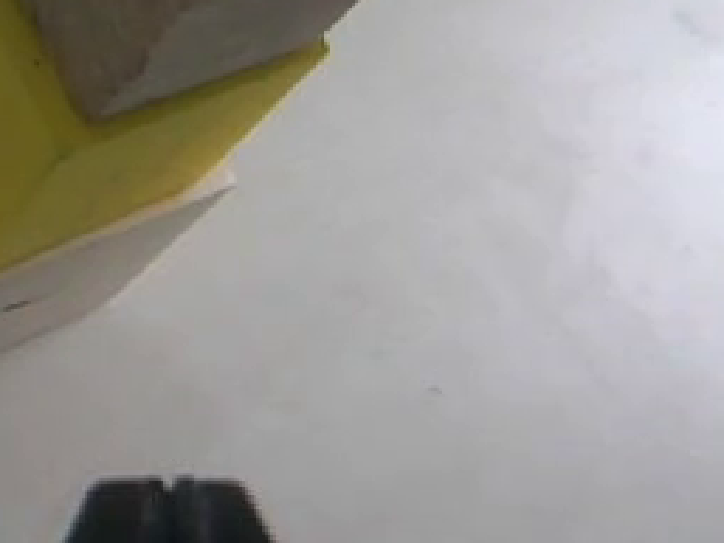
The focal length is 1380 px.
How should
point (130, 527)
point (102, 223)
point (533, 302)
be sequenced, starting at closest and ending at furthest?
point (130, 527)
point (102, 223)
point (533, 302)

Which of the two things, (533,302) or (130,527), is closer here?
(130,527)

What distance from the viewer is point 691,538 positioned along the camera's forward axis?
1.427 feet

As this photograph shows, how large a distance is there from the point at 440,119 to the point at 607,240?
0.068 meters

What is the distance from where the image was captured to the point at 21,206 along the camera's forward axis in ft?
0.752

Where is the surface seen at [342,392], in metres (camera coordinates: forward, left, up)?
(0.391, 0.006, -0.034)

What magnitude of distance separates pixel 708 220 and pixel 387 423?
0.158m

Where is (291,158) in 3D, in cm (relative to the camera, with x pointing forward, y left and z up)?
(41.2, 2.1, 3.4)

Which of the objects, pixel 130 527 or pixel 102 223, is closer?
pixel 130 527

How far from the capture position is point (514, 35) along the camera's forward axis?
0.480 meters

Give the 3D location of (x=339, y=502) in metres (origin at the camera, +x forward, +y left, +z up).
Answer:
(0.377, 0.006, -0.062)

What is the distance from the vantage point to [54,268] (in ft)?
0.927

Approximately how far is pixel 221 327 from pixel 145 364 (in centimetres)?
2.6

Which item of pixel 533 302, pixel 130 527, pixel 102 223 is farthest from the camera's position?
pixel 533 302

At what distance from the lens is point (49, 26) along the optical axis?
21.1cm

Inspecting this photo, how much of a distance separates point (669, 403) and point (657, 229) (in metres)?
0.061

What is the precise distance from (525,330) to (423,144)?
65 mm

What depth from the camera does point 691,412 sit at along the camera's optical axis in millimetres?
454

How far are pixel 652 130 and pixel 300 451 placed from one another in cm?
19.2

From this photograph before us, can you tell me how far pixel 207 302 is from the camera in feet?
1.242

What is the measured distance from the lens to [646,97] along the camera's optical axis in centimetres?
50.1

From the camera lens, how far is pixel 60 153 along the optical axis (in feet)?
0.702
